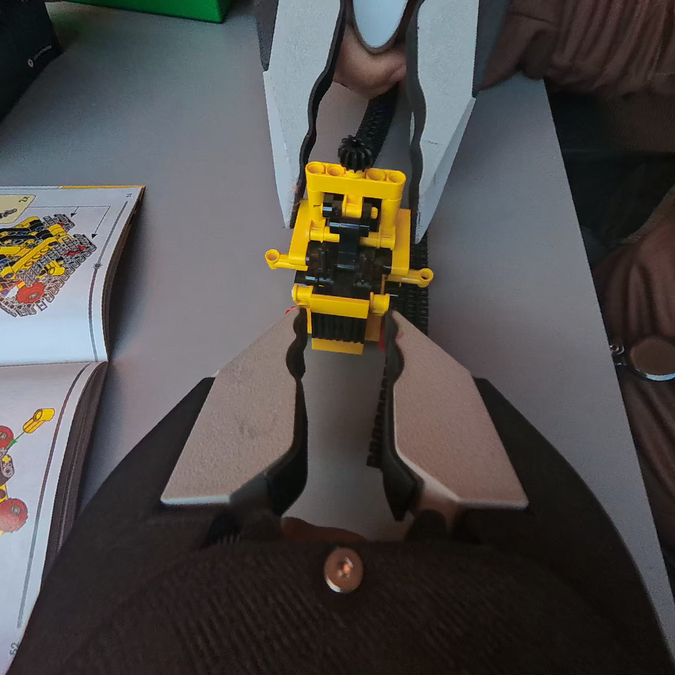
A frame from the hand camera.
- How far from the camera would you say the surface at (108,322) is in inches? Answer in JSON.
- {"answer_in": 6.6}
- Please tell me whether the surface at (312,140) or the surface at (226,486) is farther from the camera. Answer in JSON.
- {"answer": "surface at (312,140)"}
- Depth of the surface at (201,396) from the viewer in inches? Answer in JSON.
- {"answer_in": 3.5}
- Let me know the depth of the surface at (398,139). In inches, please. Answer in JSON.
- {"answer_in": 9.5}
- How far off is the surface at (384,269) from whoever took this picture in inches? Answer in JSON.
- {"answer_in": 5.7}
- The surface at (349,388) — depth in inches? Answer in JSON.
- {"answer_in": 6.5}
